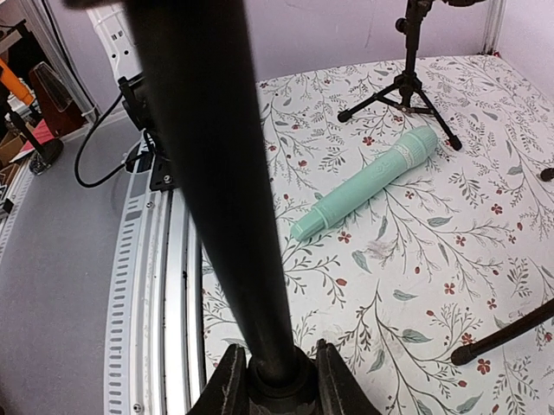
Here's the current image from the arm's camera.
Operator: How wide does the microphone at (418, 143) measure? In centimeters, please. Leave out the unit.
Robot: 3.1
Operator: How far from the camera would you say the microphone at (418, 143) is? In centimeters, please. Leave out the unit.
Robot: 33.7
